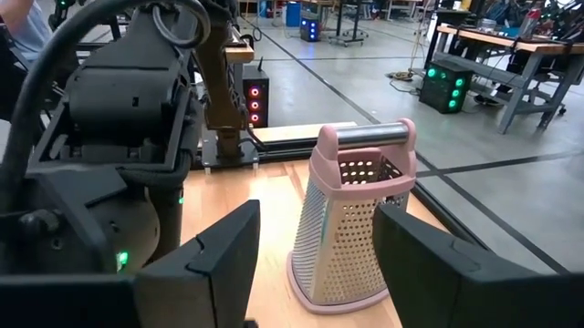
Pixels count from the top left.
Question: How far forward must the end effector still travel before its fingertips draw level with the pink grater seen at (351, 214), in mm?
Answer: 190

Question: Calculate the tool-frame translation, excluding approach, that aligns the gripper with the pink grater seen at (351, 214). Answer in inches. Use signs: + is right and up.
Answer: (2, -5)

